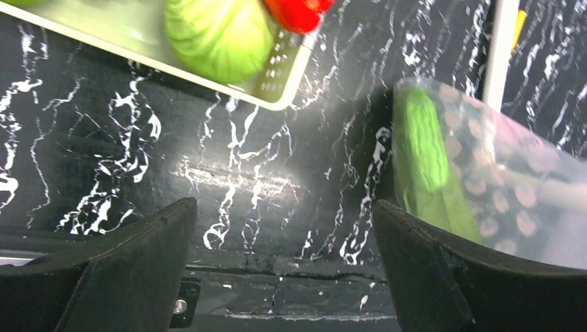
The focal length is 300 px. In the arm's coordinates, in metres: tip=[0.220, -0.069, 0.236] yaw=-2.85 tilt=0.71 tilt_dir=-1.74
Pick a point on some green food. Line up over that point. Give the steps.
Green food: at (221, 30)
Spot straight below the gripper: (218, 139)
Offset right in the image ≈ -0.005 m
Offset up in the image ≈ 0.102 m
Image right, in the arm's axes = (cos(yaw), sin(yaw)) = (cos(-2.85), sin(-2.85)) = (-0.958, -0.287)
Image up, in the arm's axes = (-sin(yaw), cos(yaw)) = (0.287, -0.958)
Move = offset right · image right + offset up · image up = -0.005 · (-0.958, -0.287) + 0.102 · (0.287, -0.958) = (0.034, -0.096) m
Target = tip + move = (0.220, -0.069) + (0.034, -0.096) = (0.254, -0.165) m
Distance to move = √(0.034² + (-0.096)²) = 0.102 m
Lined up before moving (within 0.02 m)? 0.102 ≥ 0.02, so no
